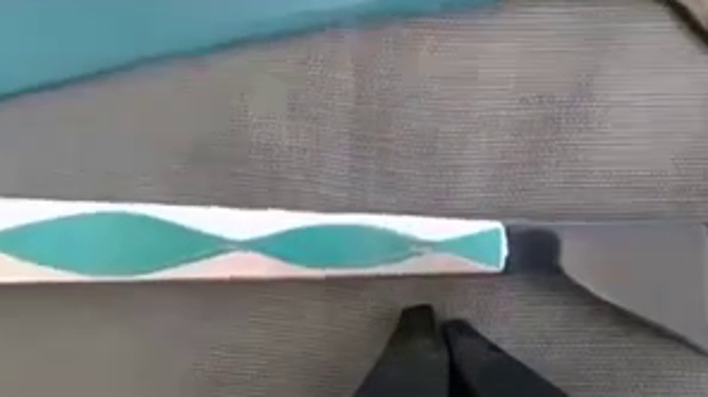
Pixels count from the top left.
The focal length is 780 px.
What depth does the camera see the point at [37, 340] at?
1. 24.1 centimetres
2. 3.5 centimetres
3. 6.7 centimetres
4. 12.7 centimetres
4.
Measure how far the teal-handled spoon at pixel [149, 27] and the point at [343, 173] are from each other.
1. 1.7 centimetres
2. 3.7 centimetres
2.
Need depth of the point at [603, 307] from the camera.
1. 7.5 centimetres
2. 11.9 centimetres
2.
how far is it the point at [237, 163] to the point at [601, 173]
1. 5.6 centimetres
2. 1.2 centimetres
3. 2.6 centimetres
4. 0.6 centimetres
1.
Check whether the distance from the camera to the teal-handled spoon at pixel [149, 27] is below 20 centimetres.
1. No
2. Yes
2.
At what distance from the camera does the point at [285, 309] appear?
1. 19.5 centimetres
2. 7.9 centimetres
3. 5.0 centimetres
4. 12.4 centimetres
4.
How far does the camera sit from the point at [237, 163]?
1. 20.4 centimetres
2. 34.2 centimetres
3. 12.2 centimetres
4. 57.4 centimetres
3.
